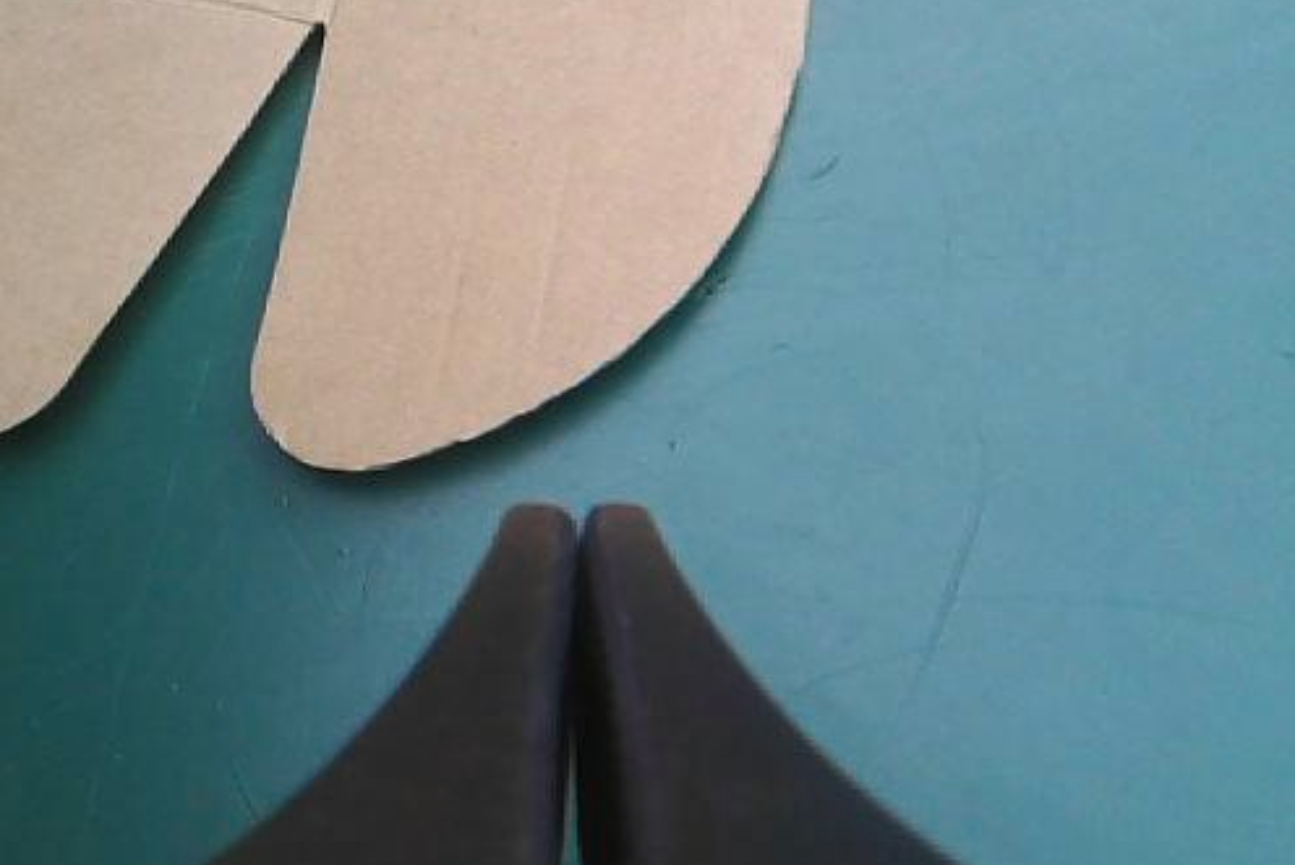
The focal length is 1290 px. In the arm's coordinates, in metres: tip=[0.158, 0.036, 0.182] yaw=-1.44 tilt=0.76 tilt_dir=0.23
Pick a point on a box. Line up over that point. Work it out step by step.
Box: at (513, 84)
Where the gripper would land: (619, 686)
Gap right in the picture ≈ -0.022 m
Gap up in the picture ≈ 0.116 m
Picture right, in the arm's axes = (cos(yaw), sin(yaw)) = (cos(-1.44), sin(-1.44)) = (0.130, -0.991)
Picture up, in the arm's axes = (-sin(yaw), cos(yaw)) = (0.991, 0.130)
Move = gap right × picture right + gap up × picture up = -0.022 × (0.130, -0.991) + 0.116 × (0.991, 0.130) = (0.112, 0.037) m
Goal = tip + move = (0.158, 0.036) + (0.112, 0.037) = (0.270, 0.073) m
Distance to move = √(0.112² + 0.037²) = 0.118 m
Already lined up (within 0.02 m)? 0.118 ≥ 0.02, so no
